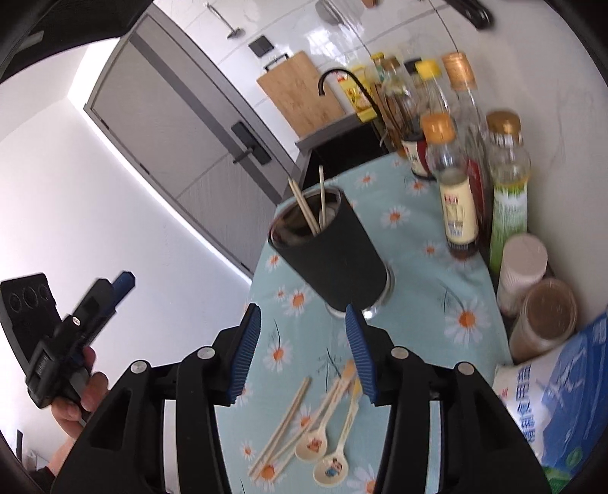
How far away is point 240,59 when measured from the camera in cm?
76.5

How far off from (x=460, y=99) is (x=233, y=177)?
129.3 cm

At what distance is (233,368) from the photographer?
75 millimetres

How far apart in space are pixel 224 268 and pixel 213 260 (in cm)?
12.0

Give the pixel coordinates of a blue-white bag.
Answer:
[562,395]

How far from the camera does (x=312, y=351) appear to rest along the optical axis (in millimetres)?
335

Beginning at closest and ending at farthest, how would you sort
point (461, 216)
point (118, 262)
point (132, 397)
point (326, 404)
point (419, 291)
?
point (132, 397) < point (461, 216) < point (326, 404) < point (419, 291) < point (118, 262)

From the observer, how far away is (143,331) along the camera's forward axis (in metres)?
1.117

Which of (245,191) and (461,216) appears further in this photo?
(245,191)

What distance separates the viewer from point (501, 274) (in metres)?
0.175

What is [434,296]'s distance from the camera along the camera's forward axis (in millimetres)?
275

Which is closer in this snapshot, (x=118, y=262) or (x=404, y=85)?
(x=404, y=85)

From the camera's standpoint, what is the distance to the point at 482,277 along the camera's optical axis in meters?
0.240

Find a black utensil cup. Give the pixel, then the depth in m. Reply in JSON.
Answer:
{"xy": [334, 254], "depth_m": 0.252}

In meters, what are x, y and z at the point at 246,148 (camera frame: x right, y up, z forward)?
(-0.292, 0.553, 1.127)

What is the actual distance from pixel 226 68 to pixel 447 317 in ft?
4.006

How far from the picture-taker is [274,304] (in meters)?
0.455

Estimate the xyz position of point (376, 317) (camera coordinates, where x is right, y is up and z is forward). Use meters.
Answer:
(0.106, -0.093, 0.312)

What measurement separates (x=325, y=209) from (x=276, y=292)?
0.237 m
